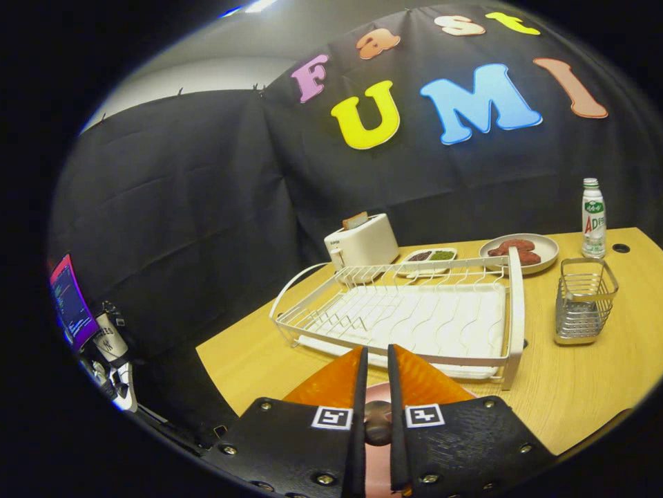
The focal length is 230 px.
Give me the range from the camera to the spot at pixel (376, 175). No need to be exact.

about 81 cm

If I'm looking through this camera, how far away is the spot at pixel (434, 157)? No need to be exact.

about 63 cm

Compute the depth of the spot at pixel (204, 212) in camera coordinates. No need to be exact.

about 89 cm

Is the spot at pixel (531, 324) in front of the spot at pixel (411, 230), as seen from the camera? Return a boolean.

true

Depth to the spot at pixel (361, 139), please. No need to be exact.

about 79 cm

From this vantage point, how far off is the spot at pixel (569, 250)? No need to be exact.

about 33 cm

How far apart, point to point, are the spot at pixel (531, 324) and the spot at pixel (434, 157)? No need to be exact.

about 64 cm

